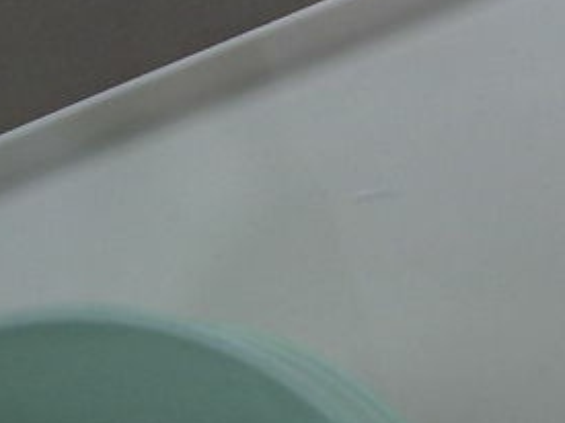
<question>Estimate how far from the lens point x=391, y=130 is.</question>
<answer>0.241 m.</answer>
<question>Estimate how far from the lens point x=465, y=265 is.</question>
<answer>0.230 m.</answer>
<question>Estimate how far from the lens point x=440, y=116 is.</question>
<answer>0.237 m.</answer>
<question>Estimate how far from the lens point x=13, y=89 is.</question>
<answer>0.279 m.</answer>
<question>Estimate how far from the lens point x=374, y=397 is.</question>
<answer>0.233 m.</answer>
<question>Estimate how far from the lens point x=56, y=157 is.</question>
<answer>0.268 m.</answer>
